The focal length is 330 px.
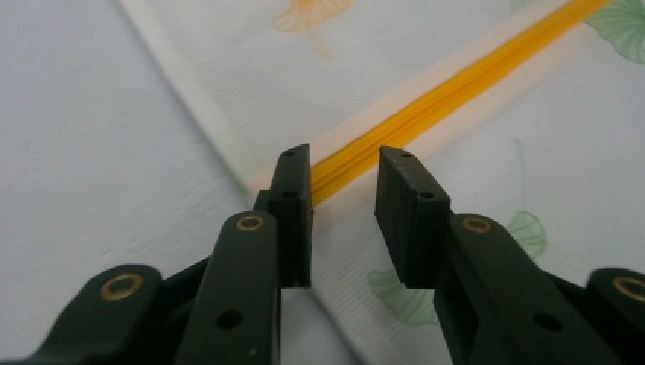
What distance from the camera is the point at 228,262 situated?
0.208 ft

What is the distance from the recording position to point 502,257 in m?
0.06

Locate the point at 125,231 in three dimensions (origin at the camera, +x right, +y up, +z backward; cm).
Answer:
(-7.0, -1.7, -11.6)

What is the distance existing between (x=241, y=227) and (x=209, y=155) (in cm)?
5.0

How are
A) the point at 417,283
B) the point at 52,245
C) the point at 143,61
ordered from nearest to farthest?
1. the point at 417,283
2. the point at 52,245
3. the point at 143,61

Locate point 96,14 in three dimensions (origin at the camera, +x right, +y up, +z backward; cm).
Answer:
(-10.0, 7.4, -14.5)

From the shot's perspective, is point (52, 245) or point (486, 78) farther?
point (486, 78)

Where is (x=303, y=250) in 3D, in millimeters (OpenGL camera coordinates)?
(-5, -17, -81)

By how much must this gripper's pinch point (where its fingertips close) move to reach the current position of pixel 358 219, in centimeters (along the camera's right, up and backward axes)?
(0.3, -1.1, -0.4)

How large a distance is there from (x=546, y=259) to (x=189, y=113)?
0.468 ft

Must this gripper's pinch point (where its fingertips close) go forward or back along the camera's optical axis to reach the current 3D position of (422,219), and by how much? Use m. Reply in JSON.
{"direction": "back", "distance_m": 0.035}

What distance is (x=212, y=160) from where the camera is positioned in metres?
0.11

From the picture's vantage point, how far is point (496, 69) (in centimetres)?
15.0

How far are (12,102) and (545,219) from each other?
0.21 meters

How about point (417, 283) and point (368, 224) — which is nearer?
point (417, 283)

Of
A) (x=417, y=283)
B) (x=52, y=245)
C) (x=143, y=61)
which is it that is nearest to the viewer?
(x=417, y=283)

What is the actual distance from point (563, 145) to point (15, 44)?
0.23 metres

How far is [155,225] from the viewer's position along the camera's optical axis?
118mm

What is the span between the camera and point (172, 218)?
0.391 ft

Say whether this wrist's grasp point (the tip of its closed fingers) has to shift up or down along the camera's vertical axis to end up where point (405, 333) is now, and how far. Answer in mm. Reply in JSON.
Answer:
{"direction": "down", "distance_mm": 44}

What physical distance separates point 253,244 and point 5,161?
11.8 centimetres

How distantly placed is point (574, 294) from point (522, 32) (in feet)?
0.47

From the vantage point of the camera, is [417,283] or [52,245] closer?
[417,283]

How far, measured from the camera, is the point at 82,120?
5.07 inches

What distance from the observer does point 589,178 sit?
131 mm

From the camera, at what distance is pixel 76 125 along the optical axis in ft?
0.42

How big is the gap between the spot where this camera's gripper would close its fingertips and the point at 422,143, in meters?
0.04
